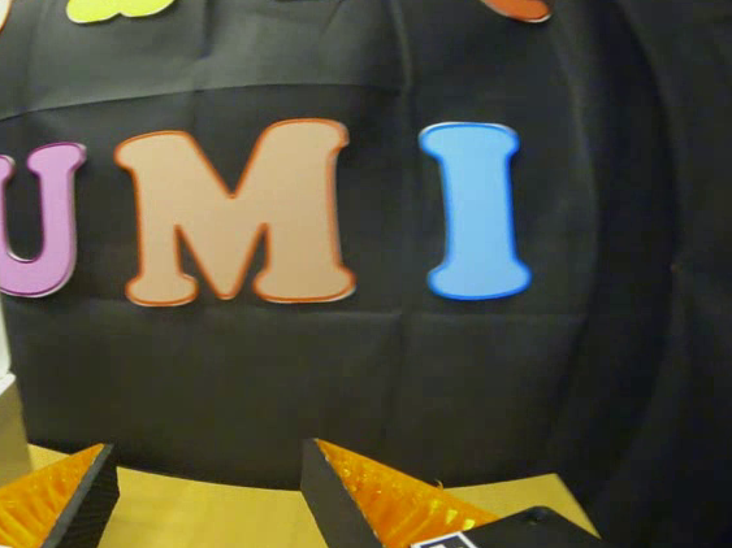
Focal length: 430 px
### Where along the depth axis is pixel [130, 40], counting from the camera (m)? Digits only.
0.608

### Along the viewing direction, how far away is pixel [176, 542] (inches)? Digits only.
17.1

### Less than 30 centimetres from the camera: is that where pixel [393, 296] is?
no

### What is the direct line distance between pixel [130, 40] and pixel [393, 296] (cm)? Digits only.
70.1

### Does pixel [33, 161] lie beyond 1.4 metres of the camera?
no

